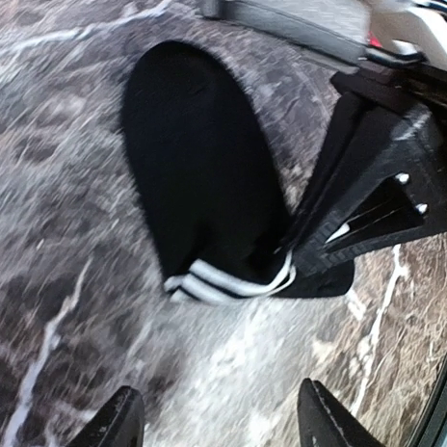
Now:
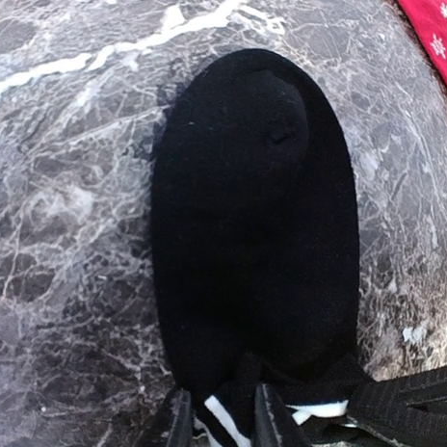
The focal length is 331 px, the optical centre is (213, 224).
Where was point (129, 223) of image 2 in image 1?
[108, 115]
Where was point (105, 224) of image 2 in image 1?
[92, 115]
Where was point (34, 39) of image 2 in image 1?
[43, 19]
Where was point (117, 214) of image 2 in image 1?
[100, 110]
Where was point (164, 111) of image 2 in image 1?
[127, 57]
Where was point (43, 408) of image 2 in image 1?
[42, 240]
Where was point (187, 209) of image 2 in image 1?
[143, 107]
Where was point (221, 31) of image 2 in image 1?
[160, 16]
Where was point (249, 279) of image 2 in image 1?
[186, 149]
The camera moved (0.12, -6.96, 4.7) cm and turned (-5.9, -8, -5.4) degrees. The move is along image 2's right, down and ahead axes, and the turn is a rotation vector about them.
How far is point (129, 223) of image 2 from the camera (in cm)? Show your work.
In image 1: (108, 115)
Lens distortion: too large to triangulate
Estimated depth ≈ 9.7 cm
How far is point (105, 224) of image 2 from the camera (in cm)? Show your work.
In image 1: (92, 115)
Lens distortion: too large to triangulate
Estimated depth ≈ 9.5 cm
